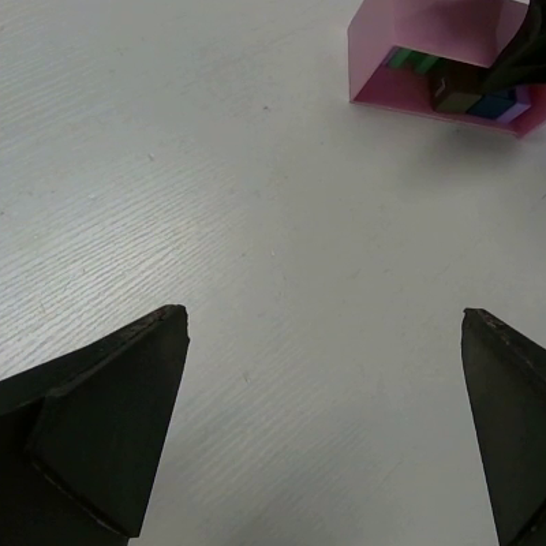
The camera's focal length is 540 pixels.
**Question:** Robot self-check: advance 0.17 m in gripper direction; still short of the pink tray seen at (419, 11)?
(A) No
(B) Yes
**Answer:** (B)

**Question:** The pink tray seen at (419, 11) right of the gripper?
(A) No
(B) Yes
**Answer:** (B)

